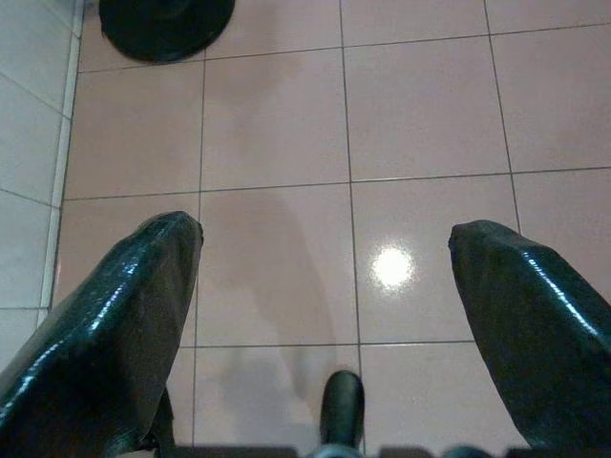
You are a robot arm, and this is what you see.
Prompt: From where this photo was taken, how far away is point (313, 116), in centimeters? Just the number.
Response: 78.4

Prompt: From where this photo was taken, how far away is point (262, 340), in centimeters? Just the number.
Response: 68.6

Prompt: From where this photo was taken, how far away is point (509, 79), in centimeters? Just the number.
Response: 76.3

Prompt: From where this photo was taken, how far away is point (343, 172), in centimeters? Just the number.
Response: 74.9

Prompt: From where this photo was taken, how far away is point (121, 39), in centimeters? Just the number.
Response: 85.7

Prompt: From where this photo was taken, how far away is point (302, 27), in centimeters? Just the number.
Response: 83.7

